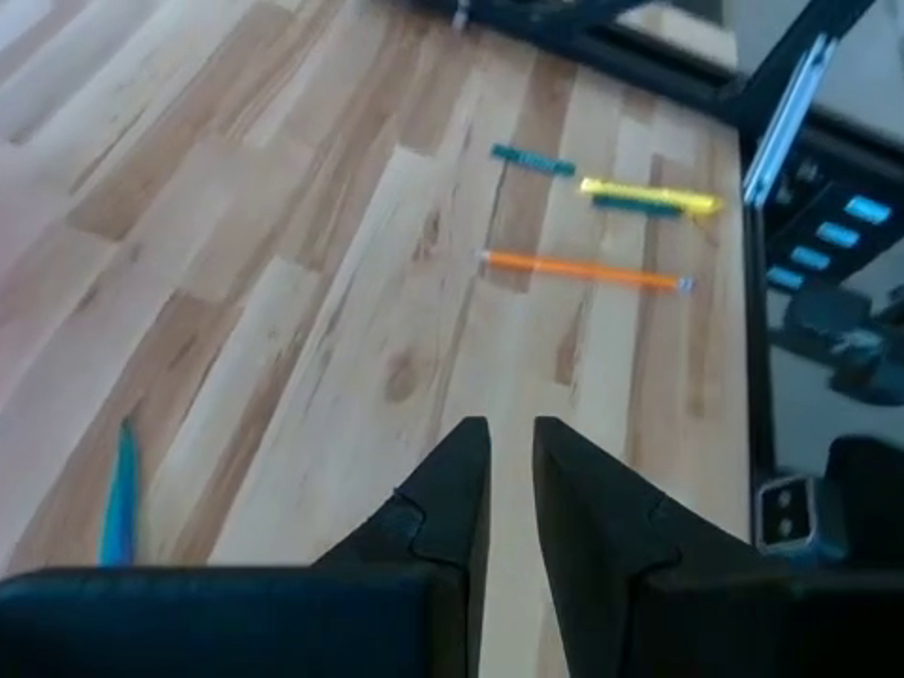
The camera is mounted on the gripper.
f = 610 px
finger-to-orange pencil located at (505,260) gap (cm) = 36.3
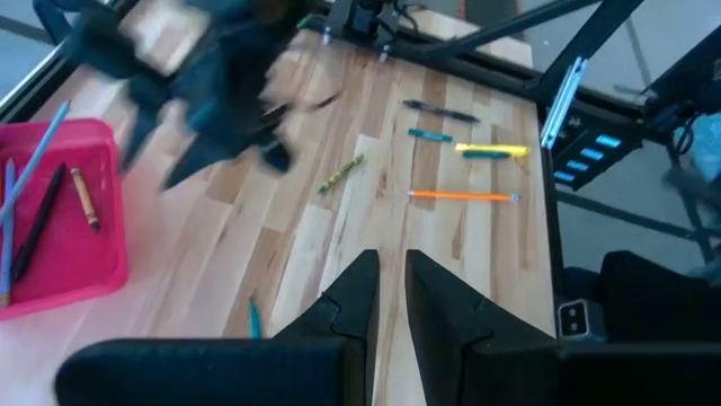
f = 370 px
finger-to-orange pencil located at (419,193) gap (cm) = 43.3
